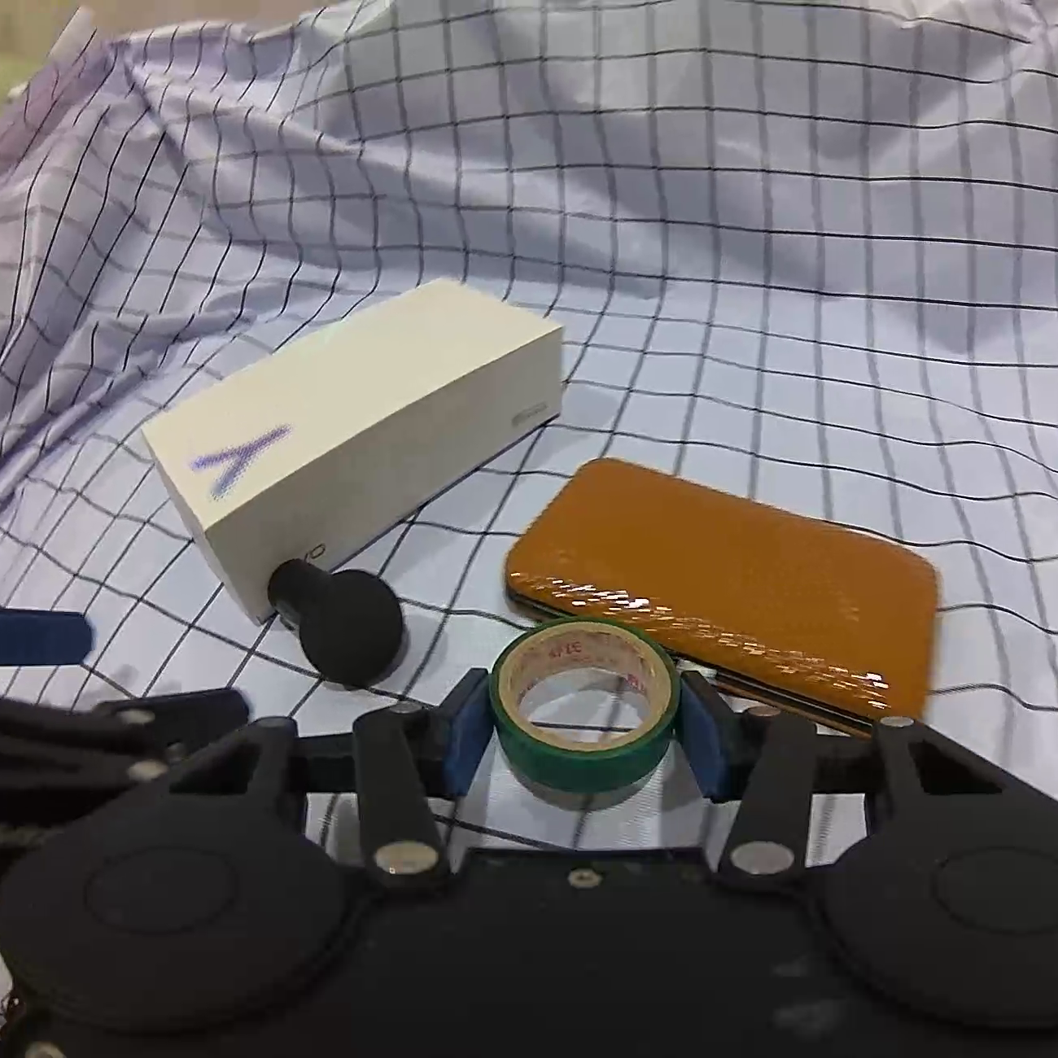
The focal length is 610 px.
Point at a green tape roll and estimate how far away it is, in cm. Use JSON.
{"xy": [583, 755], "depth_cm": 11.8}
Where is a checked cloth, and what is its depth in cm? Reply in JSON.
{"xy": [817, 286], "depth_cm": 35.7}
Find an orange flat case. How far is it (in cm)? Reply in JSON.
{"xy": [736, 562], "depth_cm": 20.9}
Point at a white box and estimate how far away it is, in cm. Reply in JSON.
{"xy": [361, 440], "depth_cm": 21.6}
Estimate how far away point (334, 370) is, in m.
0.24
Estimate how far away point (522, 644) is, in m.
0.15
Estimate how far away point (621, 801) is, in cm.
16.3
